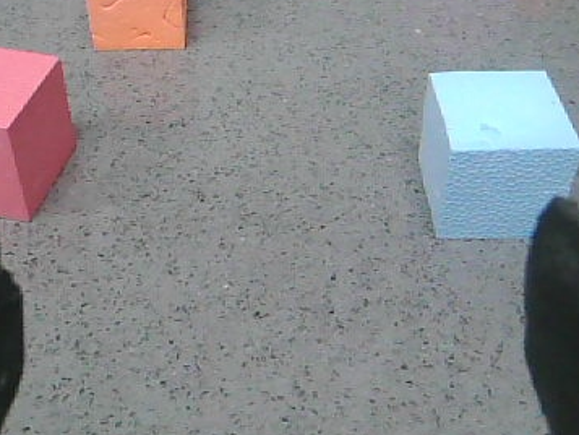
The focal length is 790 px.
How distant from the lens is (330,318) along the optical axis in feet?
1.190

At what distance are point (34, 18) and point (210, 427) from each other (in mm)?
337

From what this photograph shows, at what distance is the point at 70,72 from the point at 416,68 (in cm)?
21.9

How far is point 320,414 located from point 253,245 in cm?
9.4

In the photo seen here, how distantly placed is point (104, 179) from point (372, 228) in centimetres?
14.4

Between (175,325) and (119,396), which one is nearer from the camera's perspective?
(119,396)

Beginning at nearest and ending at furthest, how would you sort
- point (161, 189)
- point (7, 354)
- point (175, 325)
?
point (7, 354) → point (175, 325) → point (161, 189)

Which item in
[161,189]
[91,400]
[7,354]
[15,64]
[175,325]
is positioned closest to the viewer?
[7,354]

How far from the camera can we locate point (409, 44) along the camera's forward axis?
51.9 cm

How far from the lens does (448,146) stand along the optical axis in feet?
1.190

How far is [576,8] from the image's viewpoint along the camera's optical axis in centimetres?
55.3

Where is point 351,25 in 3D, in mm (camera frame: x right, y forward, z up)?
(43, 537, 132)

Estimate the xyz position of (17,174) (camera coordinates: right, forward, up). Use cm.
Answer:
(-12.9, 38.0, 2.1)

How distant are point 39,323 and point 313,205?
0.470 ft

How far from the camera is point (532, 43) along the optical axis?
0.522 meters

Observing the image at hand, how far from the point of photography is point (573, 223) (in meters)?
0.098

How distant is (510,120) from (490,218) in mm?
49

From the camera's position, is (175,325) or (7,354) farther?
(175,325)

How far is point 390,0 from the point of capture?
0.560 m

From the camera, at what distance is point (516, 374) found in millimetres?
344

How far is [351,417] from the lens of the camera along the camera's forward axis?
32.9 centimetres

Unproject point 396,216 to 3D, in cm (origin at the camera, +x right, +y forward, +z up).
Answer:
(5.5, 40.8, 0.1)
